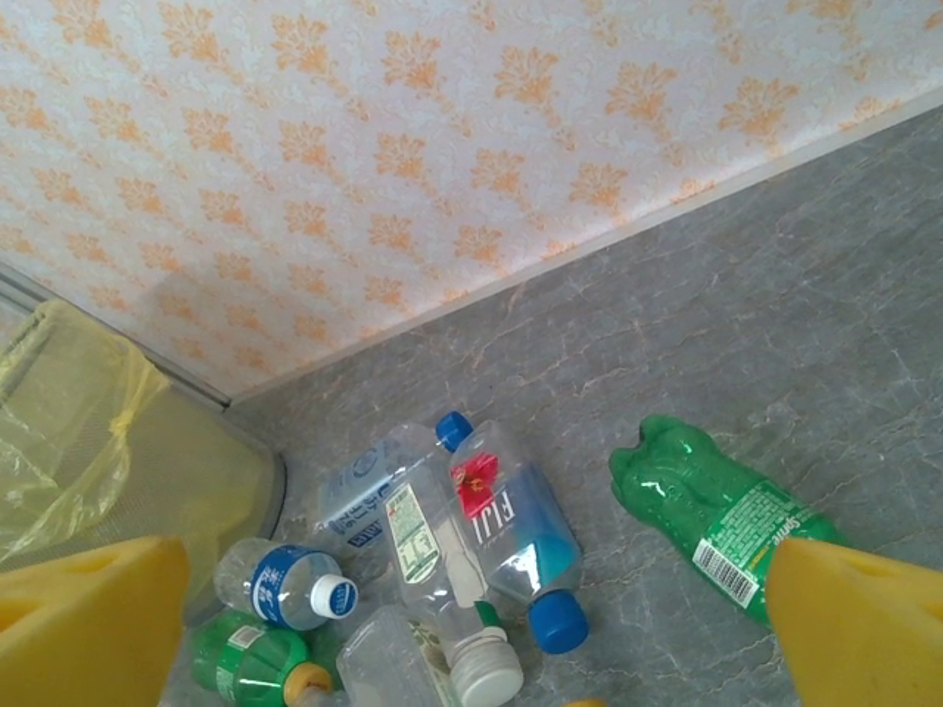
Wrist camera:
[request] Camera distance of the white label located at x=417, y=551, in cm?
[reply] 38.4 cm.
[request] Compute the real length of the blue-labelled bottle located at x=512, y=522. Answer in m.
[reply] 0.159 m.
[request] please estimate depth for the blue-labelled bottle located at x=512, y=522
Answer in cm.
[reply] 35.7 cm.
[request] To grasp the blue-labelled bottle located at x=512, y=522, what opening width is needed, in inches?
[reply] 2.4 in.
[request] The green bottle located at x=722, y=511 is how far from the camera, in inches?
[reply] 10.7 in.
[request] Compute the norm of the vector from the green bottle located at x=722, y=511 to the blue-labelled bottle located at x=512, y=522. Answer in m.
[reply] 0.131 m.
